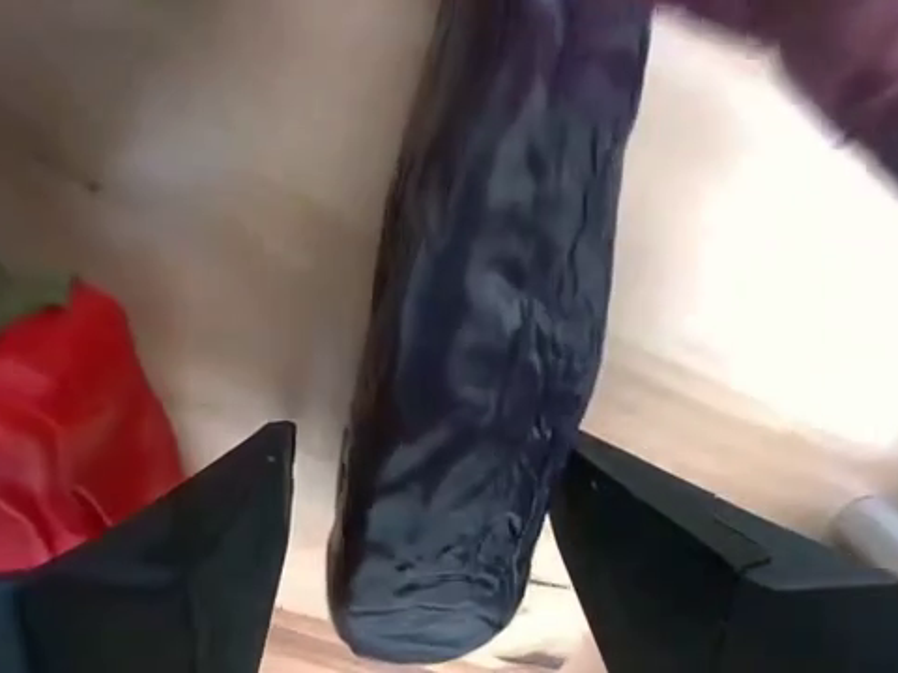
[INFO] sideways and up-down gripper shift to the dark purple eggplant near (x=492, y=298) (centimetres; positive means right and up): [1, 3]
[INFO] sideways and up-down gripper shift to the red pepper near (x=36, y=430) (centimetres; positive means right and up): [-6, 1]
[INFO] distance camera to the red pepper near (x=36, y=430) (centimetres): 9
